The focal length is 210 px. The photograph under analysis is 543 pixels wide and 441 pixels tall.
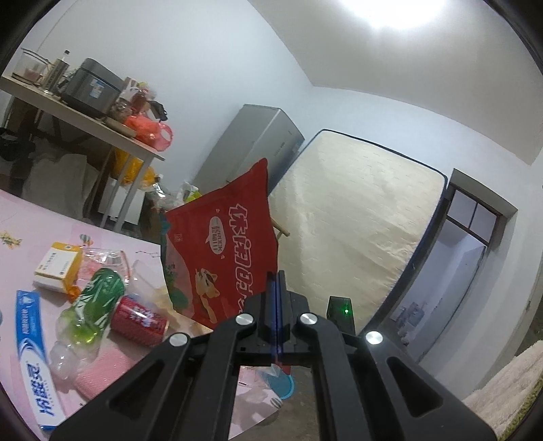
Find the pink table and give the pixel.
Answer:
(21,235)

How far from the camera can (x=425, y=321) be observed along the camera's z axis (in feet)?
8.242

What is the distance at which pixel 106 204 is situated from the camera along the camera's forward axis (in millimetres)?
1208

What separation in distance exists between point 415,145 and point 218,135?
6.976 ft

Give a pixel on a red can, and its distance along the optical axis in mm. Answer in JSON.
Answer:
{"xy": [137, 321], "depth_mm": 242}

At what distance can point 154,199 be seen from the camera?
1.523m

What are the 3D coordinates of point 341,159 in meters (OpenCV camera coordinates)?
(0.658, -0.643, 1.813)

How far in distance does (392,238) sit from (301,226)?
0.754 m

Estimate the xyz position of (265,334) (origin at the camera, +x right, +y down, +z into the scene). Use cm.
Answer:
(-0.2, 4.3, 7.6)

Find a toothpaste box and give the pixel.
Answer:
[34,356]

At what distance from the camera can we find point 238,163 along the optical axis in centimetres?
181.7

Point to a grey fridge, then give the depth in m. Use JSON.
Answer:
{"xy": [251, 146], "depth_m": 1.785}

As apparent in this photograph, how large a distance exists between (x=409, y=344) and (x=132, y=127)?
425.0cm

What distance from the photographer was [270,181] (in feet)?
6.871

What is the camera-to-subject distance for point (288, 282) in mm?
1640

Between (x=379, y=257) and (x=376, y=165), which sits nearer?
(x=379, y=257)

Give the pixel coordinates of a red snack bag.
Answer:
(221, 248)

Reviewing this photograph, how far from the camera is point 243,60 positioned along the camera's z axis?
1756 mm

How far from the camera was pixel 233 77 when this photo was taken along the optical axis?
71.32 inches

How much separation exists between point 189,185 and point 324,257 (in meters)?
1.526

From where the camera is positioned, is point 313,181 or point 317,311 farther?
point 313,181

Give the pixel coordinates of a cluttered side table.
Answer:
(83, 118)

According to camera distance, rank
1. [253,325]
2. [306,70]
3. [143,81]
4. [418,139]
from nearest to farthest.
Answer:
1. [253,325]
2. [143,81]
3. [418,139]
4. [306,70]
